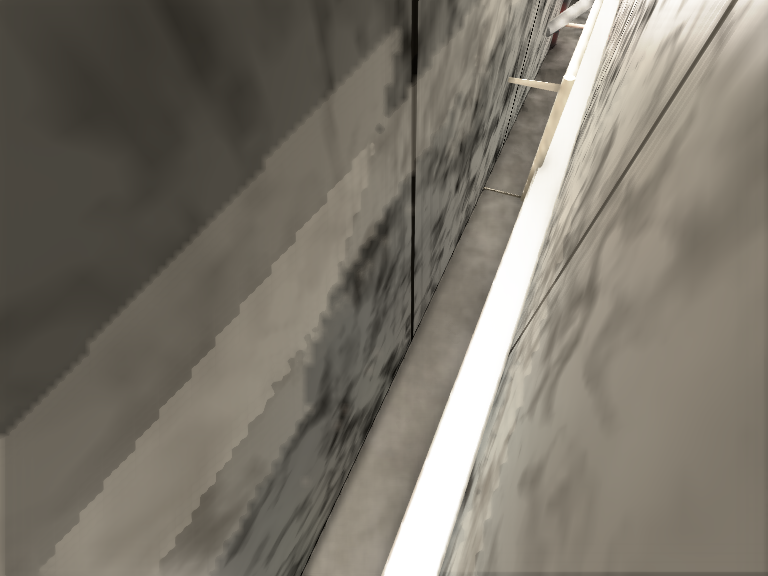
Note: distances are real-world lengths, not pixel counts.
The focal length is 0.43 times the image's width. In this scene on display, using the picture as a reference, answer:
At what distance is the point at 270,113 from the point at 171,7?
24 millimetres

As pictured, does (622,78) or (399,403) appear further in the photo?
(399,403)

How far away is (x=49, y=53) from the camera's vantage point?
0.126 ft

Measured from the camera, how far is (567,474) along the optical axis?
0.07 m

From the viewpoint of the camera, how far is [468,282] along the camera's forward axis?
36.1 centimetres

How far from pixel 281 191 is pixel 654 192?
91 mm

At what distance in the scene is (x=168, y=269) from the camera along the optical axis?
0.202 ft

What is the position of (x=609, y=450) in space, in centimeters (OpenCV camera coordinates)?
(3.9, 2.8, 6.1)

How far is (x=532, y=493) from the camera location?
9.3 cm

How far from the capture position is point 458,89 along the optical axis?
7.34 inches

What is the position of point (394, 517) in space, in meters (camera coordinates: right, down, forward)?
(0.008, 0.169, 0.258)

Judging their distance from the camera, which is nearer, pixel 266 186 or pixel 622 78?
pixel 266 186

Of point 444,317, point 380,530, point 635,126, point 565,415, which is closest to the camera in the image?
point 565,415

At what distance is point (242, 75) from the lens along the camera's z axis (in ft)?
0.20

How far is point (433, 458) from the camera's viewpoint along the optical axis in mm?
232

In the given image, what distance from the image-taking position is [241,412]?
10.0 centimetres

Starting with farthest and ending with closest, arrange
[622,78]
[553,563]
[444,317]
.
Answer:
[444,317] → [622,78] → [553,563]

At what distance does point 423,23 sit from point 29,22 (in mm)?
117

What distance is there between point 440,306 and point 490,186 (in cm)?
18.3

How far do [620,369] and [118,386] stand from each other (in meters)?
0.09

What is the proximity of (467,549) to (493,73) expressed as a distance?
289mm

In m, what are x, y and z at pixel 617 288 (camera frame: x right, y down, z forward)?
(0.058, 0.000, 0.087)

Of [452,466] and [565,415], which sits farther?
[452,466]
